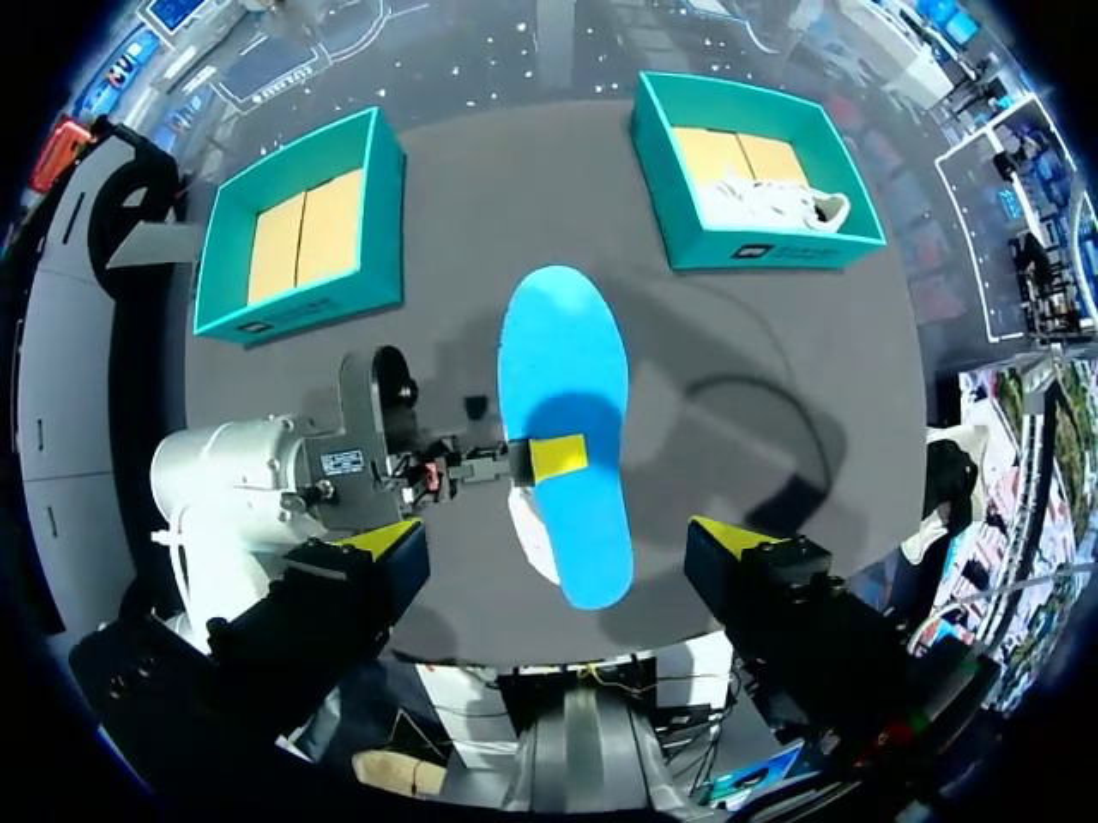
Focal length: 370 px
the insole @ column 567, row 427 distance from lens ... 23 centimetres
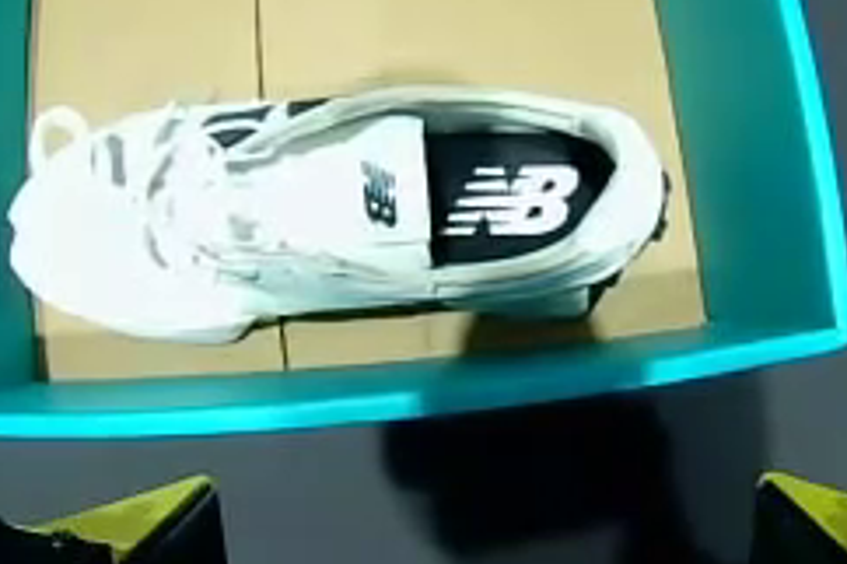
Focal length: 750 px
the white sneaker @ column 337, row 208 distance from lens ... 26 centimetres
